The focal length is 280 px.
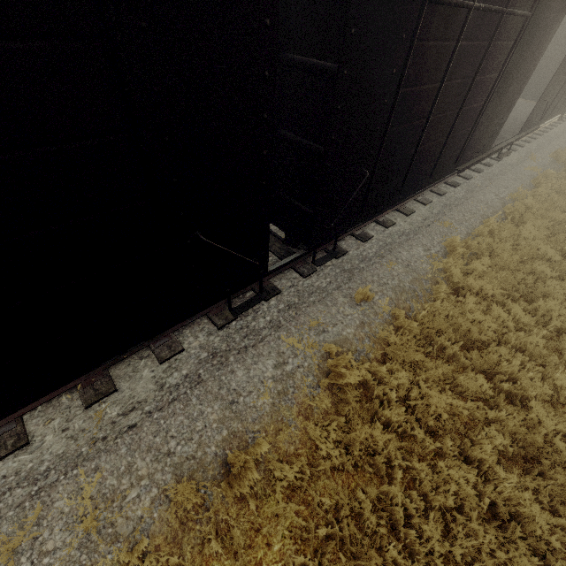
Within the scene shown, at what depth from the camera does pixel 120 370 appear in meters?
4.23

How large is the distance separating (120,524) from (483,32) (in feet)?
28.0

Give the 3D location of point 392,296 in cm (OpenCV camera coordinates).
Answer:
(232, 29, 600)

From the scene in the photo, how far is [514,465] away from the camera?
164 inches

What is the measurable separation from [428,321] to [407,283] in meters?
0.95

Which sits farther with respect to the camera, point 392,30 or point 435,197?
point 435,197

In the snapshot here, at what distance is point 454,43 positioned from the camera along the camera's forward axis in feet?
13.8

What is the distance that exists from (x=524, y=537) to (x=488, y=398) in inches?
71.6

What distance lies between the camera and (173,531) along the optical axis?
332 cm

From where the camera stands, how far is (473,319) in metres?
6.07

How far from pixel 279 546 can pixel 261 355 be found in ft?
7.91

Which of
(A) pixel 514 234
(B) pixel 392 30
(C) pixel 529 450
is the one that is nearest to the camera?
(B) pixel 392 30

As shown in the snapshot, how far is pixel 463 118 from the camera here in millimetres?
6000

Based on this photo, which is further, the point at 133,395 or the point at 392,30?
the point at 133,395

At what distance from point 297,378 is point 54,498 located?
10.8ft

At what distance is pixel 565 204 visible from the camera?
952cm

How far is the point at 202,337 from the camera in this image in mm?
4738

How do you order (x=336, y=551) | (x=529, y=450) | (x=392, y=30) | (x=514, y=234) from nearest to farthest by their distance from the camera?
(x=392, y=30)
(x=336, y=551)
(x=529, y=450)
(x=514, y=234)

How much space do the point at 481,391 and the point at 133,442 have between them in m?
5.65

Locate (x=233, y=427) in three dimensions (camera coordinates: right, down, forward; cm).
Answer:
(-70, 202, 395)

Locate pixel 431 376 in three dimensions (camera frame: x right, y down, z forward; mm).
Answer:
(2511, 1581, 4797)

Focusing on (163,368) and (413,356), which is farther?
(413,356)

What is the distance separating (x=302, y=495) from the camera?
3.76 metres
